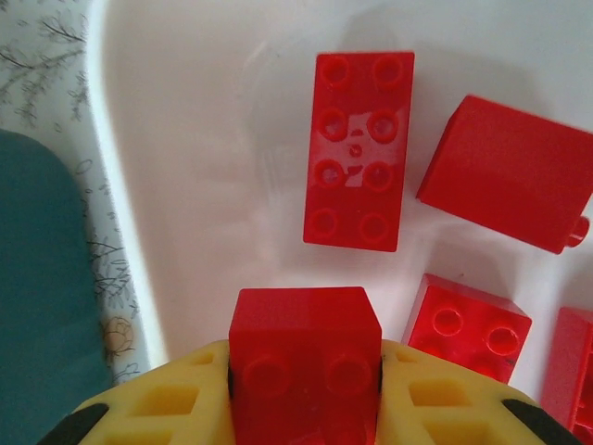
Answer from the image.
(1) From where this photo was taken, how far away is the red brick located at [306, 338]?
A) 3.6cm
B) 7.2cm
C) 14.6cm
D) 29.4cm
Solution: B) 7.2cm
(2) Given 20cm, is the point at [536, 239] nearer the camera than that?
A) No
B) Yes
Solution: B) Yes
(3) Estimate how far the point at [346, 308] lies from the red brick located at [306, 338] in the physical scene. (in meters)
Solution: 0.013m
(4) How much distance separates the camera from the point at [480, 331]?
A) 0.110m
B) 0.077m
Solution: A) 0.110m
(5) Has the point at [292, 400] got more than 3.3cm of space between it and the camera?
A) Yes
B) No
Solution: A) Yes
